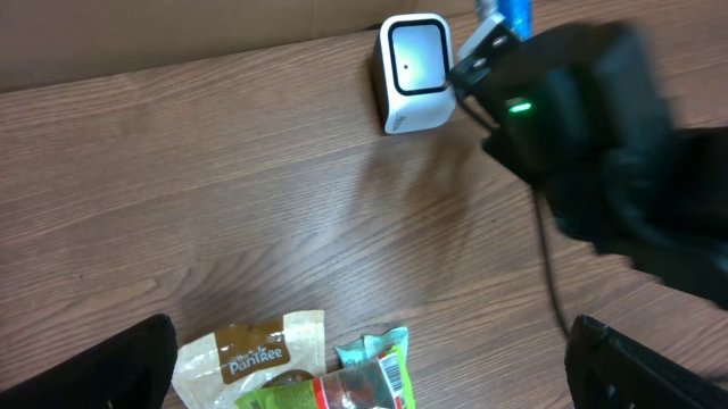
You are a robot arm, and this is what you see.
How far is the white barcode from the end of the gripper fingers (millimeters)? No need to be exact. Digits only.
313
